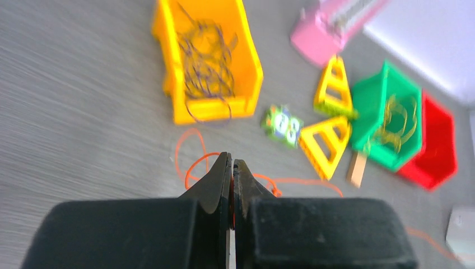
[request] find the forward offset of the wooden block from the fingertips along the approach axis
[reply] 7.2 inches
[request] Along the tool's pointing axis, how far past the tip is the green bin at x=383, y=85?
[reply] 11.1 inches
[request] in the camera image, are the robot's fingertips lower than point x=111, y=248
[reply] No
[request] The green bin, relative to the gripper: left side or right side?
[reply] Right
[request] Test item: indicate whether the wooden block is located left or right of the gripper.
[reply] Right
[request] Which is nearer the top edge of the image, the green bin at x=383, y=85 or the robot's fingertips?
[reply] The green bin at x=383, y=85
